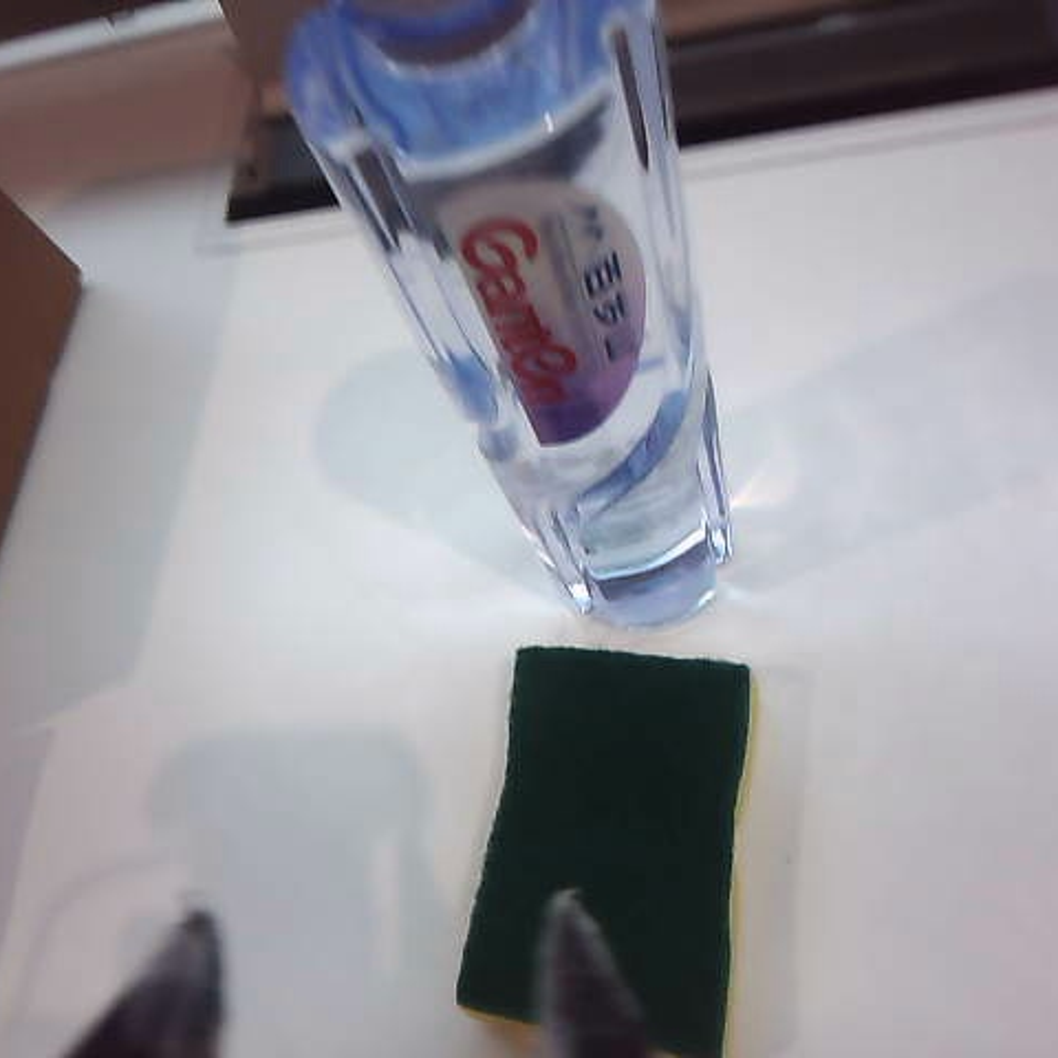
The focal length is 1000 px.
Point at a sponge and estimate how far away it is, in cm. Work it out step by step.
Location: (624, 770)
Edge pixels: (492, 835), (730, 861)
Size in the image = √((730 − 492)² + (861 − 835)²) = 239 px
Physical size ≈ 6.5 cm
Depth = focal length × physical size ÷ size in the image = 1000 × 6.5 ÷ 239 = 27.2 cm
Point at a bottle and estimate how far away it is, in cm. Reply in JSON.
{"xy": [497, 133], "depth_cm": 14.6}
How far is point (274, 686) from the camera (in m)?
0.35
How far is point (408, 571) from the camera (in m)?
0.36
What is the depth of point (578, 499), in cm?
25.0
